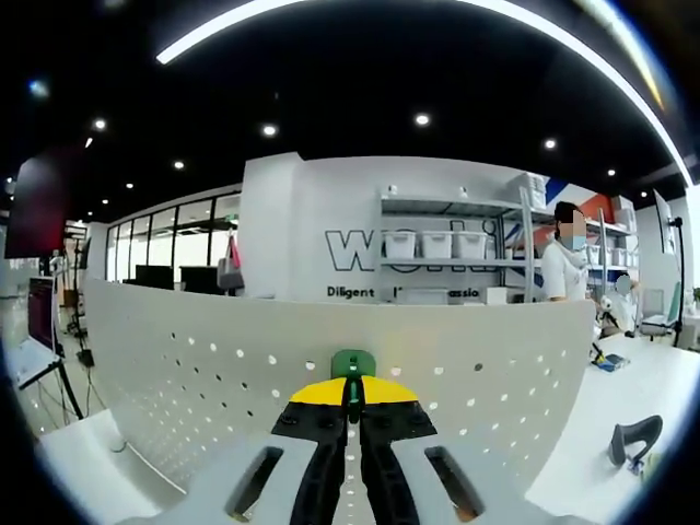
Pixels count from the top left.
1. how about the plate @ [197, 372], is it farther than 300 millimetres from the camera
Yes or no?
No.
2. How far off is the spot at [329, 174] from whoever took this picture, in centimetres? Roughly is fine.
It's 264 centimetres away.
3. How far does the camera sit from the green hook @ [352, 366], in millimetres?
122 millimetres from the camera.
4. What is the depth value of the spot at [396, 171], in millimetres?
I'd say 2552 millimetres.
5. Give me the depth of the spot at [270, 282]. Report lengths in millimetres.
Looks like 2398 millimetres.
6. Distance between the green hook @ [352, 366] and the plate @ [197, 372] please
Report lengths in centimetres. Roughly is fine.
Straight line: 13 centimetres.
